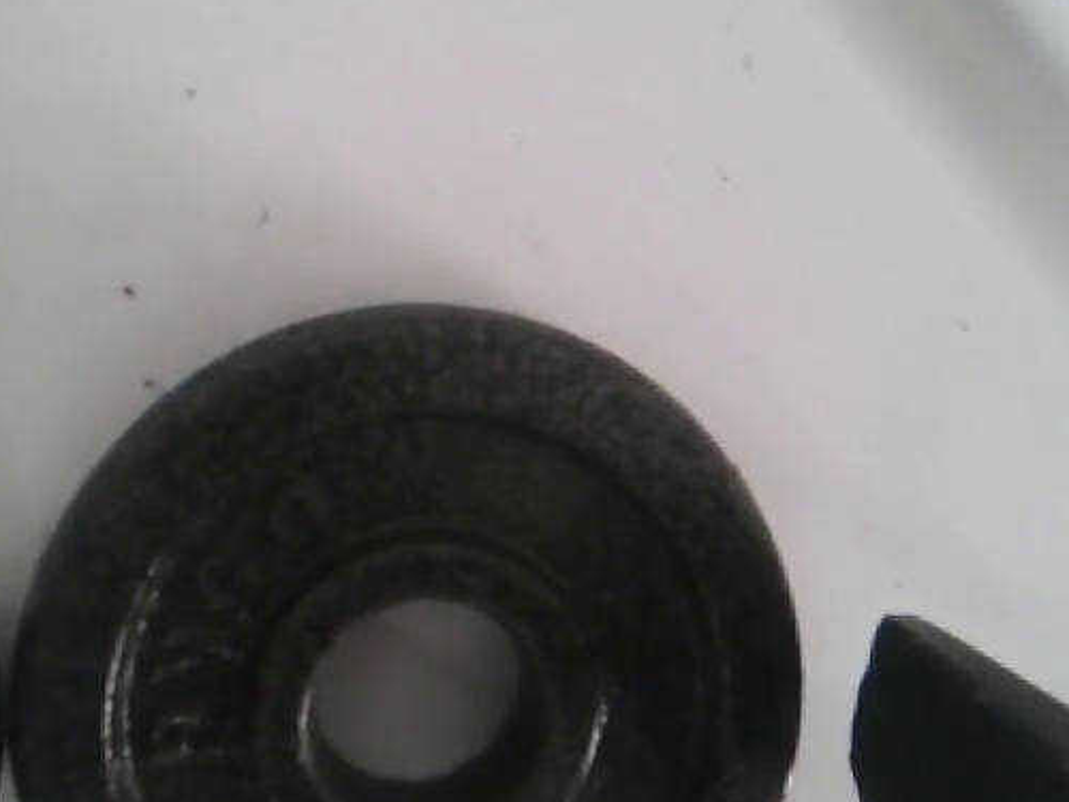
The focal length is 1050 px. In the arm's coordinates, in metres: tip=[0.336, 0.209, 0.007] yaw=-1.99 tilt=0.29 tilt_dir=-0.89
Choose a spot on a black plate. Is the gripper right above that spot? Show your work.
Black plate: pixel (417, 646)
Going straight down, the gripper lands at: (411, 644)
Offset right in the picture: about 0.000 m
Offset up in the picture: about 0.000 m
Picture right, in the arm's axes = (cos(yaw), sin(yaw)) = (cos(-1.99), sin(-1.99)) = (-0.407, -0.913)
Picture up, in the arm's axes = (-sin(yaw), cos(yaw)) = (0.913, -0.407)
Move = offset right * picture right + offset up * picture up = 0.000 * (-0.407, -0.913) + 0.000 * (0.913, -0.407) = (0.000, 0.000) m
New position = tip + move = (0.336, 0.209) + (0.000, 0.000) = (0.336, 0.209) m
Distance to move = sqrt(0.000^2 + 0.000^2) = 0.000 m
Lined up (within 0.02 m)? 0.000 < 0.02, so yes
